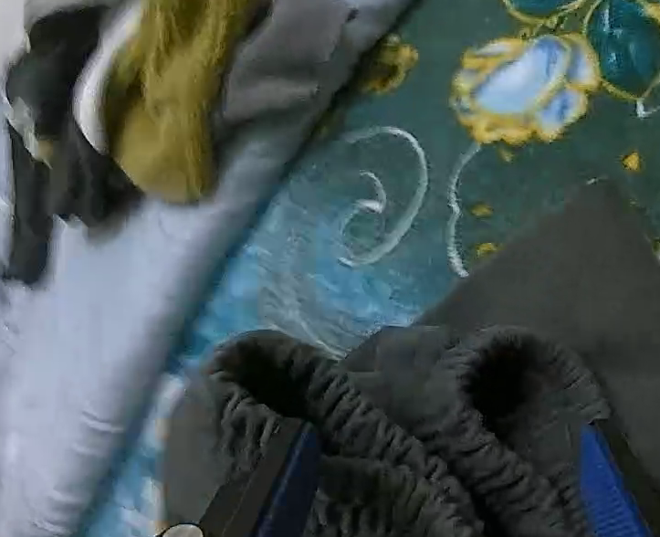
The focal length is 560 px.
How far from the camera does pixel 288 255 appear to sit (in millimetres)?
345

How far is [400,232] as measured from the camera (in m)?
0.28

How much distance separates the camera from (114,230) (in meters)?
0.47

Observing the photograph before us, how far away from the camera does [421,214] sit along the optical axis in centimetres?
27.7

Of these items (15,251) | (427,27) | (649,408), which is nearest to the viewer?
(649,408)

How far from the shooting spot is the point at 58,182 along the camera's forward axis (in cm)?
44.7

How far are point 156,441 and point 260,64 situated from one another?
28.4 cm

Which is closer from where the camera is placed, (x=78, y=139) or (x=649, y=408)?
(x=649, y=408)

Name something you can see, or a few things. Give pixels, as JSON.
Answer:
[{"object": "bunched elastic waistband", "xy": [449, 446]}]

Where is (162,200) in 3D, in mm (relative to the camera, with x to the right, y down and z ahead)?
(-126, -50, 404)

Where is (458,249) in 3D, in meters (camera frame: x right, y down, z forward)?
(0.059, -0.009, 0.254)

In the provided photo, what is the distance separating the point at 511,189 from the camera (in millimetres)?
241

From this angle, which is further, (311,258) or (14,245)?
(14,245)

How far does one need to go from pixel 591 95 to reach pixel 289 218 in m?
0.20

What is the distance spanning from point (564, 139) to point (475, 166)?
0.05 m

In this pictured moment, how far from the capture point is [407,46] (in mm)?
322

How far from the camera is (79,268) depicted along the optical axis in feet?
1.67

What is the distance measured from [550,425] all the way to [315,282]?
6.74 inches
